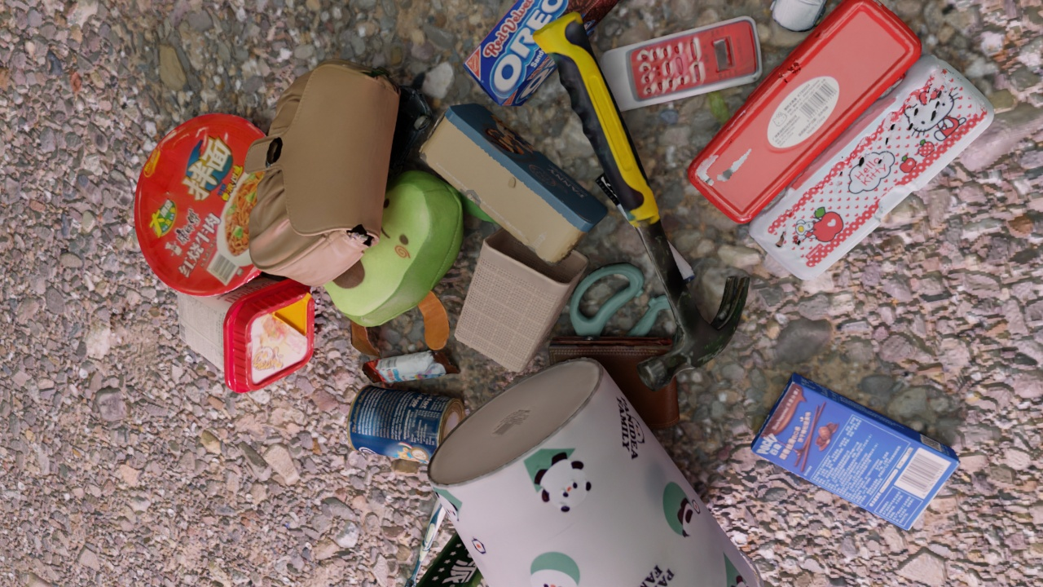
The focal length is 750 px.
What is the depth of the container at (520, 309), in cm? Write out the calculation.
Edges: (575, 251), (506, 369)
Physical size ≈ 13.4 cm
Size in pixels = √((575 - 506)² + (369 - 251)²) = 137 px
Distance from the camera = focal length × physical size / size in pixels = 750 × 13.4 / 137 = 73.4 cm
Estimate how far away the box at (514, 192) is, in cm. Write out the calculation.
Edges: (437, 121), (581, 238)
Physical size ≈ 17.2 cm
Size in pixels = √((581 - 437)² + (238 - 121)²) = 186 px
Distance from the camera = focal length × physical size / size in pixels = 750 × 17.2 / 186 = 69.4 cm
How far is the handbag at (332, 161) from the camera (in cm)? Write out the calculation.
Edges: (335, 61), (302, 284)
Physical size ≈ 20.5 cm
Size in pixels = √((335 - 302)² + (284 - 61)²) = 225 px
Distance from the camera = focal length × physical size / size in pixels = 750 × 20.5 / 225 = 68.3 cm
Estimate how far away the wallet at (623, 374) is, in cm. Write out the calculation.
Edges: (549, 347), (670, 347)
Physical size ≈ 11.9 cm
Size in pixels = 670 - 549 = 121 px
Distance from the camera = focal length × physical size / size in pixels = 750 × 11.9 / 121 = 73.8 cm
